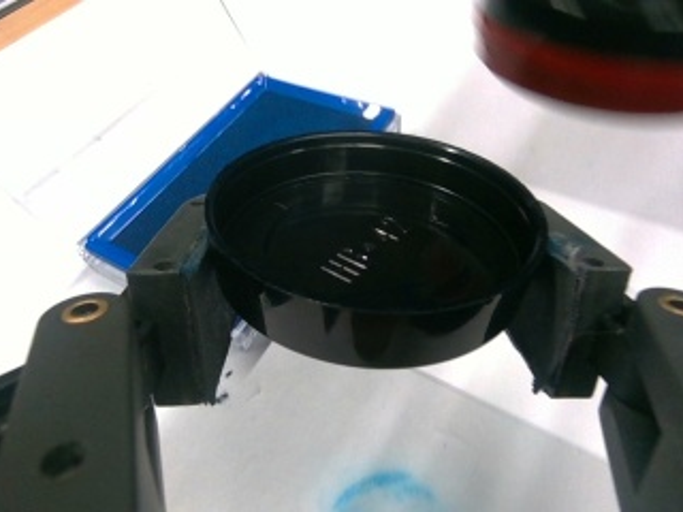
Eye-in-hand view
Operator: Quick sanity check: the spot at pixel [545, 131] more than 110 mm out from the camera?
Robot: yes
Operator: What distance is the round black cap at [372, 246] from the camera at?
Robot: 108 mm
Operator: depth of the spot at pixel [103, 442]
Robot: 48 mm
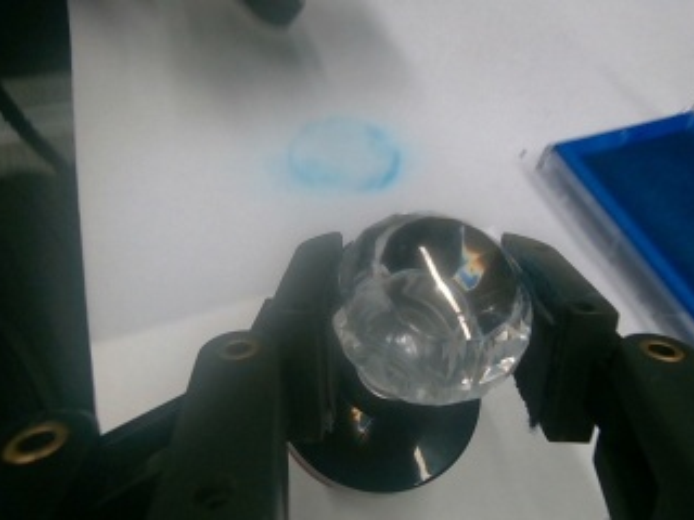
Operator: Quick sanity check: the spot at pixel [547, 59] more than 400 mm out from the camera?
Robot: no
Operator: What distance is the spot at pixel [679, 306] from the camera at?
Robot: 156 mm
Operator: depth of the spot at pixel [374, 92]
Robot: 233 mm
